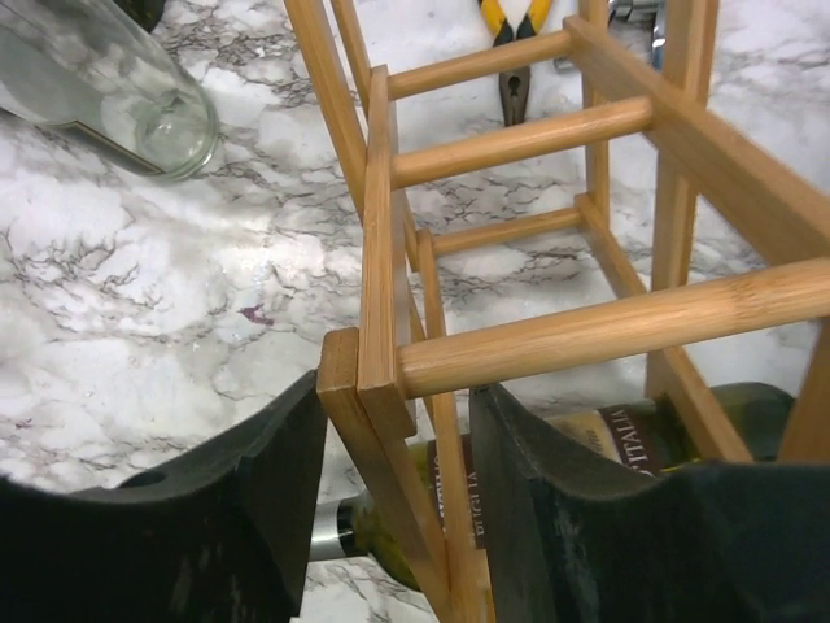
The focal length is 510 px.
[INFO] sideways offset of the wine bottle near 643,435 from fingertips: right by 10.5 cm
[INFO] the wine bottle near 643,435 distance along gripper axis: 2.1 cm
